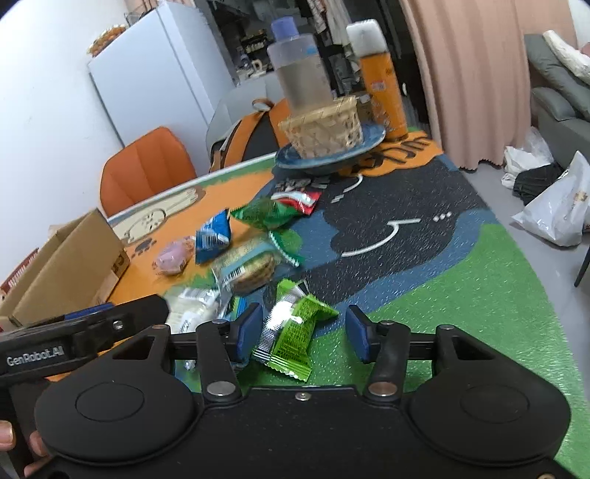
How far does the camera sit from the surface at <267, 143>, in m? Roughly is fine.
The depth is 0.73 meters.
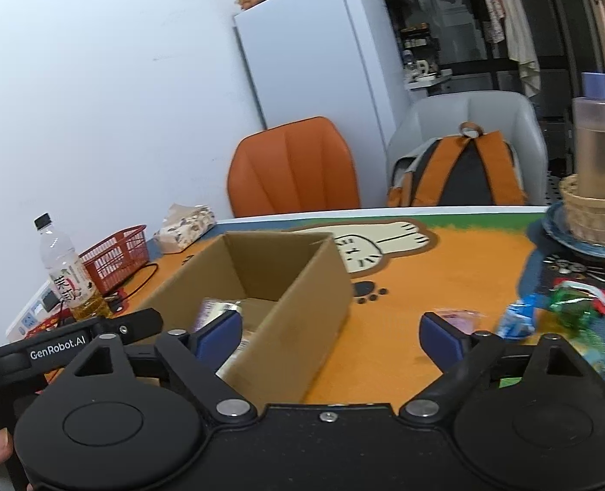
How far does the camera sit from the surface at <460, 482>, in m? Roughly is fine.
The depth is 0.04 meters.
